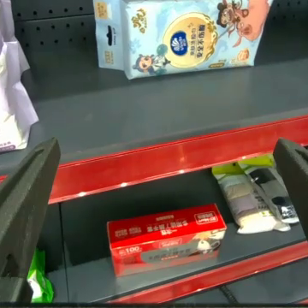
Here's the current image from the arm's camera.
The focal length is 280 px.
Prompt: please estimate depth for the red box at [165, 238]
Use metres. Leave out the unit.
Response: 0.551

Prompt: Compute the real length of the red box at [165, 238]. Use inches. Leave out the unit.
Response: 9.4

